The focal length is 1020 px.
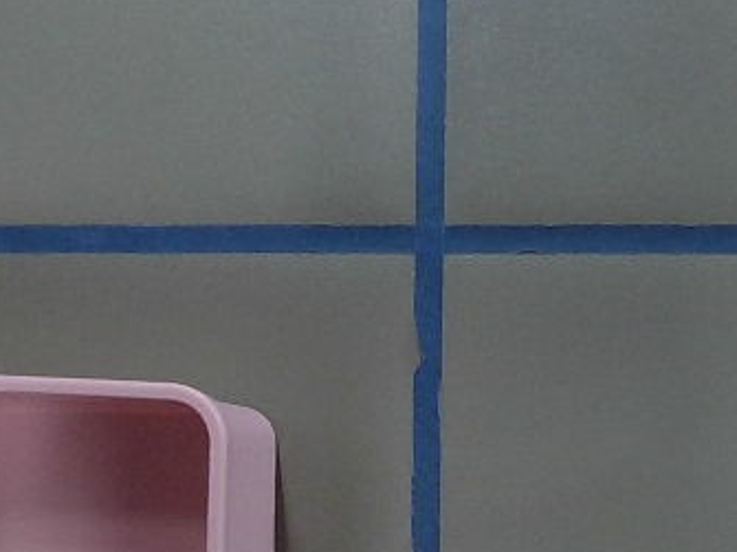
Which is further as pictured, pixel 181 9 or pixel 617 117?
pixel 181 9

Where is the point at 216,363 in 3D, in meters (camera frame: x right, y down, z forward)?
(-0.054, 0.032, 0.368)

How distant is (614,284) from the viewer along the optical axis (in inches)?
13.89

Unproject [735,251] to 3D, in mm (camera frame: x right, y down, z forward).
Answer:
(128, -9, 349)

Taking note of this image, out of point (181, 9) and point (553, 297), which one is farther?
point (181, 9)

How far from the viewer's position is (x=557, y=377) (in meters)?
0.352

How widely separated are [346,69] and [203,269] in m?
0.088

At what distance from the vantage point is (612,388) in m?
0.350

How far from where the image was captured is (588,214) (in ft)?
1.169

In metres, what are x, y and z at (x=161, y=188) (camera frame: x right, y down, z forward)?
(-0.074, -0.031, 0.376)

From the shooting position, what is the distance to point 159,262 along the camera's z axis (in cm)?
37.4

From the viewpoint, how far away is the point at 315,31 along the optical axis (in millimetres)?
375

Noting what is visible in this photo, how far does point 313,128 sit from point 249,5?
5.0cm

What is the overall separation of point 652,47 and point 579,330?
10.3 cm

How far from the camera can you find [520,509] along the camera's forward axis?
0.350 m

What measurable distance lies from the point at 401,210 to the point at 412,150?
2.2cm

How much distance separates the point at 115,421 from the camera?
37.0 cm

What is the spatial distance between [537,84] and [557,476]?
13.9 centimetres

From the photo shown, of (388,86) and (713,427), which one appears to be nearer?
(713,427)

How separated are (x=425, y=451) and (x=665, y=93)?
0.499ft

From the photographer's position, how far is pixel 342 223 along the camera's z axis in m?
0.367
